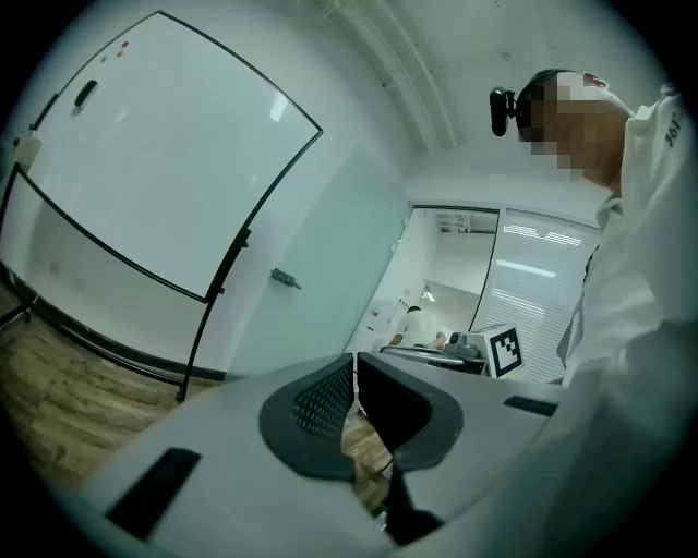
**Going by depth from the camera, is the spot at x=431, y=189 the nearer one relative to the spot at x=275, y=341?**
No

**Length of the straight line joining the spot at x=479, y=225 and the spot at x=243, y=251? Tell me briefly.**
Estimated: 3.71 m.

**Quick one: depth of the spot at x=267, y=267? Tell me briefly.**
Looks like 1.09 m.

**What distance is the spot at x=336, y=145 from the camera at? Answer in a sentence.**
It's 1.17 m away.

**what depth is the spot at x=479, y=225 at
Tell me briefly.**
2.64 m from the camera.

